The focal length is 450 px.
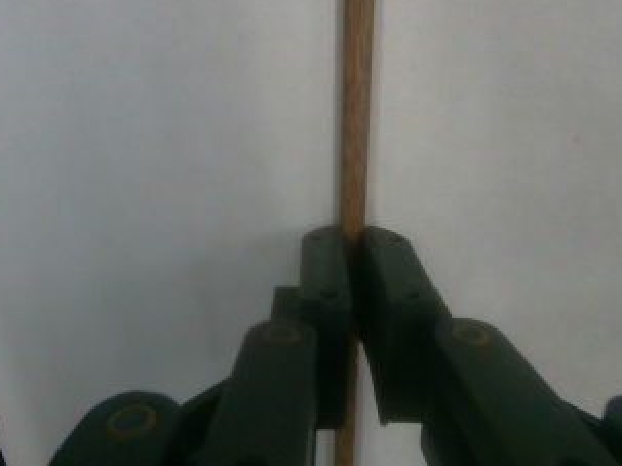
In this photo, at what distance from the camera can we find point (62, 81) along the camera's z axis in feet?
0.321

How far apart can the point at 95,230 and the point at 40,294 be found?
2.2 cm

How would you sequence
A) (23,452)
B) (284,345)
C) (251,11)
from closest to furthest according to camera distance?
(284,345)
(251,11)
(23,452)

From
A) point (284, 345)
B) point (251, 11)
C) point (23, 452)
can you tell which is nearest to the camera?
point (284, 345)

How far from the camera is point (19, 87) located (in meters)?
0.098

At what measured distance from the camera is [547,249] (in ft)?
0.362

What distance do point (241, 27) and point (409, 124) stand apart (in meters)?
0.043

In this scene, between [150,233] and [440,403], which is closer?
[440,403]

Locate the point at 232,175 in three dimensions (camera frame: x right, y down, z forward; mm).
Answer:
(-18, -13, 104)

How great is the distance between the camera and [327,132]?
0.336 ft

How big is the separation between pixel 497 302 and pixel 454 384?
0.203ft

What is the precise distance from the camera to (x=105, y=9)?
0.095 m

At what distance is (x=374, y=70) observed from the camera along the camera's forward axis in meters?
0.100

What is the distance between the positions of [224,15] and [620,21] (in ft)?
0.290

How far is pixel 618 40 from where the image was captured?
0.328 feet

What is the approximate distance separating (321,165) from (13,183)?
0.234ft

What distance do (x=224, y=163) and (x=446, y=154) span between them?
0.170 feet

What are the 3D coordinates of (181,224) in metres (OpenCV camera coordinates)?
(-0.031, -0.002, 0.106)

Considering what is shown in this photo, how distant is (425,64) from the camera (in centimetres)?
10.0

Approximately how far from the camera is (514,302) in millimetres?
113

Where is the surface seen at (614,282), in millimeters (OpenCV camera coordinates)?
(78, 13, 113)

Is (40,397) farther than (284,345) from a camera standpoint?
Yes
